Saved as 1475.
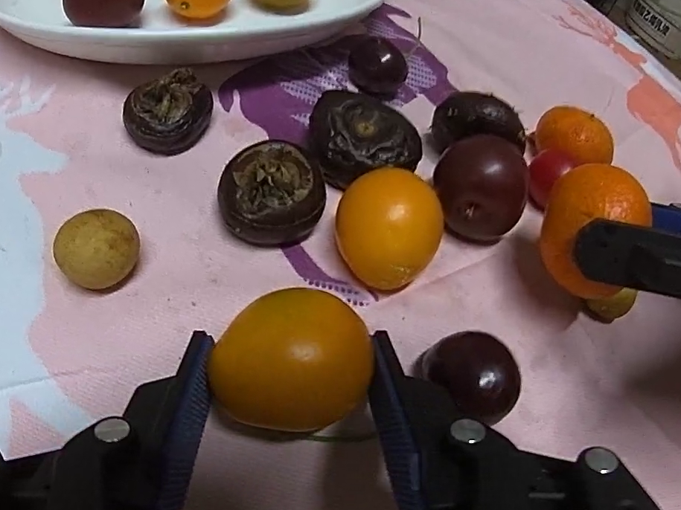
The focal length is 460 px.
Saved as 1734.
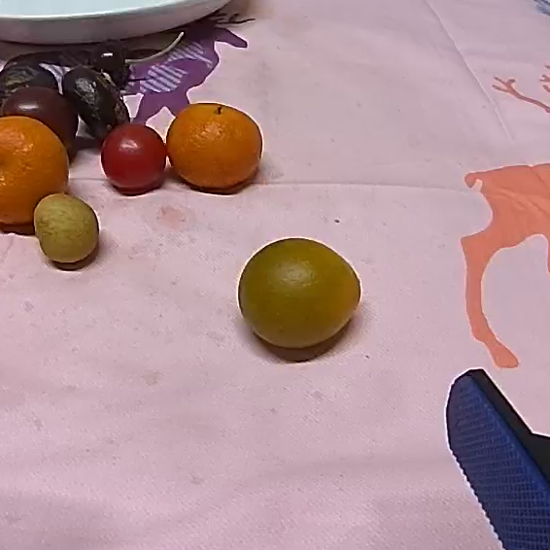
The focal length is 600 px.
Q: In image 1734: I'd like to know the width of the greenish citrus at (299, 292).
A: 4.0 cm
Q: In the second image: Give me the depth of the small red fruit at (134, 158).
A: 26.4 cm
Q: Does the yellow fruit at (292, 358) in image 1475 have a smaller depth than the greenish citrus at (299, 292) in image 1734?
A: yes
